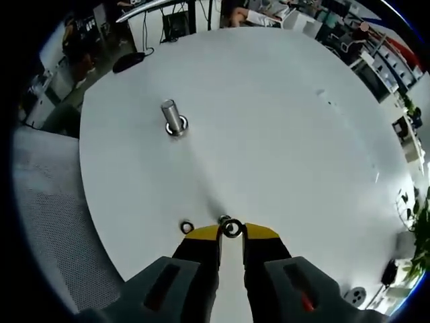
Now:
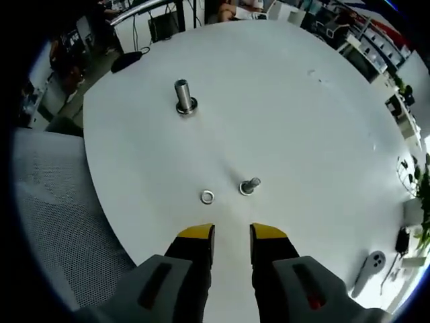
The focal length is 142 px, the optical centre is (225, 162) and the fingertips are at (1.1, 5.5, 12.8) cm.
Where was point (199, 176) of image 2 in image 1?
[180, 204]
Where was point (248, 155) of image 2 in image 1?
[234, 187]
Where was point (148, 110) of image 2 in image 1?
[139, 124]
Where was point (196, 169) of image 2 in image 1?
[178, 196]
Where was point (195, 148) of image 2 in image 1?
[180, 174]
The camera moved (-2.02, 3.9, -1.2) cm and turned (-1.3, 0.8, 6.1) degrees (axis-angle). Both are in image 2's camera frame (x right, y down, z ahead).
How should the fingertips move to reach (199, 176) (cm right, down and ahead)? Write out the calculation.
Match in image 1: (180, 204)
Lens distortion: too large to triangulate
Depth by eye ≈ 19.2 cm
Right of the camera = (x - centre x) * depth / focal length = (199 - 225) * 19.2 / 142 = -3.5 cm
Down from the camera = (y - centre y) * depth / focal length = (176 - 162) * 19.2 / 142 = 1.9 cm
From the fingertips = (right, down, depth) - fingertips = (-3.5, 1.9, 19.2) - (1.1, 5.5, 12.8) = (-4.6, -3.6, 6.4) cm
Between the fingers? no
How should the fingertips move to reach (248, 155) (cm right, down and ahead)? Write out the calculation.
Match in image 1: (234, 187)
Lens distortion: small
With the camera's turn undone = (234, 187) rotated by (1.3, -0.8, -6.1) degrees = (234, 183)
Shift in y = 183 - 155 = 28 px
Pixels from centre = 183 - 162 = 21 px
Depth = (focal length * move down - pixels from centre * move ahead) / shift = (142 * 3.9 - 21 * (-1.2)) / 28 = (553.8 - (-25.2)) / 28 = 579 / 28 = 20.7 cm
Right of the camera = (x - centre x) * depth / focal length = (248 - 225) * 20.7 / 142 = 3.4 cm
Down from the camera = (y - centre y) * depth / focal length = (155 - 162) * 20.7 / 142 = -1.0 cm
From the fingertips = (right, down, depth) - fingertips = (3.4, -1.0, 20.7) - (1.1, 5.5, 12.8) = (2.3, -6.5, 7.9) cm
Between the fingers? no
